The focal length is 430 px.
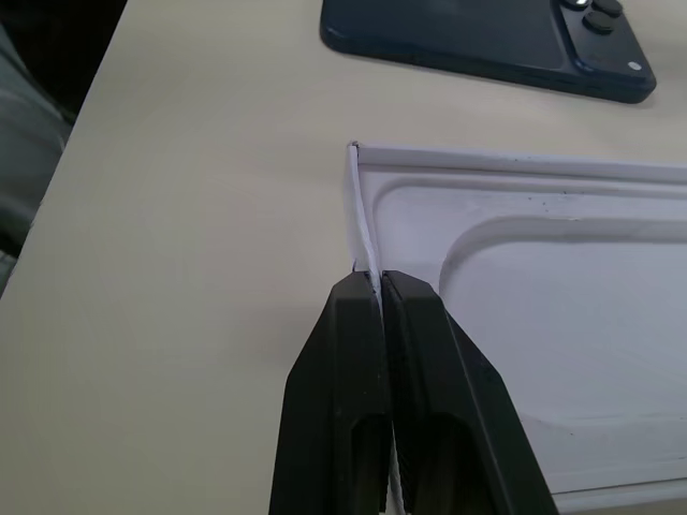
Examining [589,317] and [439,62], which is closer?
[589,317]

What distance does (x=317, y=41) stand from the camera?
21.7 centimetres

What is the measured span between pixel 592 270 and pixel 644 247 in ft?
0.08

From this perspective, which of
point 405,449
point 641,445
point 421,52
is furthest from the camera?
point 421,52

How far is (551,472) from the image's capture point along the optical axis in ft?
0.30

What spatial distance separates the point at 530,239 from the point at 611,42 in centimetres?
17.9

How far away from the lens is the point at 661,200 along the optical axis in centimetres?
14.3

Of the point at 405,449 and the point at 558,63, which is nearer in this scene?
the point at 405,449

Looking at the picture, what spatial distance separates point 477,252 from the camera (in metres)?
0.12

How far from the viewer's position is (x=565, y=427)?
9.9cm

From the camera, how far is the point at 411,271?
111mm

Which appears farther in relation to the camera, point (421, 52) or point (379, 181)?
point (421, 52)

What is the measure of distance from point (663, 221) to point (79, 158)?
20.7 centimetres

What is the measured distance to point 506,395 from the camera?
64mm

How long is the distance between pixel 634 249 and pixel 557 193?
0.03 meters

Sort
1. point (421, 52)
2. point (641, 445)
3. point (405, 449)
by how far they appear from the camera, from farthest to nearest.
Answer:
point (421, 52) → point (641, 445) → point (405, 449)

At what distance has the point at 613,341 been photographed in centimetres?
11.5

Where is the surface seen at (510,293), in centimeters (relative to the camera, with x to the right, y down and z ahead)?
(4.7, 1.0, 11.7)

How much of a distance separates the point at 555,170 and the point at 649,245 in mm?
38

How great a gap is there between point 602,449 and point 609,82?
0.20 m

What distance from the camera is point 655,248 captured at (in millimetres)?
134

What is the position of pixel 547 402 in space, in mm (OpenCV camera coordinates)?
(51, 35, 102)

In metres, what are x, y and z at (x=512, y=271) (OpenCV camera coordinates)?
(0.049, 0.004, 0.120)
